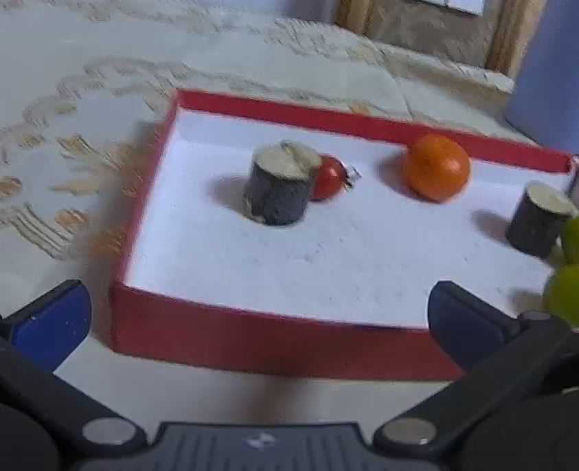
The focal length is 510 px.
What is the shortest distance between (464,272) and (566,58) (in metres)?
0.311

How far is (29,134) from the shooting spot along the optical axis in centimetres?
28.8

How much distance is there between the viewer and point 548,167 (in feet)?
1.191

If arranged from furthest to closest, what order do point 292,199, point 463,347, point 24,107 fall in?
point 24,107, point 292,199, point 463,347

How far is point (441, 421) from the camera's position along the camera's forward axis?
0.221 feet

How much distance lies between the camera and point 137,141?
0.310 m

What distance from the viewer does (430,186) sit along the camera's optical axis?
0.309 meters

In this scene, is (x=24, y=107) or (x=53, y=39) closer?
(x=24, y=107)

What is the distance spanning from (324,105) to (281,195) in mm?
201

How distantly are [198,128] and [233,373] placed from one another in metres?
0.183

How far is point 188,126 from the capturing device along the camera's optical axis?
315 mm

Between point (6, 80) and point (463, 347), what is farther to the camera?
point (6, 80)

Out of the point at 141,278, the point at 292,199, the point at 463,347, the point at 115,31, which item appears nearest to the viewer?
the point at 463,347

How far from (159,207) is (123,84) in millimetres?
176

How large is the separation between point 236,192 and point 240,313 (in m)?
0.129

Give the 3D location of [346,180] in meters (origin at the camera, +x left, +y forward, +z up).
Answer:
(-0.032, 0.287, 0.031)

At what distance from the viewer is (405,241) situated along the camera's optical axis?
0.278 meters

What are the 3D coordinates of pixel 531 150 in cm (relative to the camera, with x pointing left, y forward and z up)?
(-18.6, 35.6, 5.9)

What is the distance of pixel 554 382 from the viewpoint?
0.285 feet

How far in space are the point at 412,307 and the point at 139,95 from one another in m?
0.260

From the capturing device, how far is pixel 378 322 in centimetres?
22.1

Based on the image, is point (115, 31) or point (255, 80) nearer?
point (255, 80)

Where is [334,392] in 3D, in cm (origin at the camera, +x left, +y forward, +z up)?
(-1.7, 18.6, -5.9)
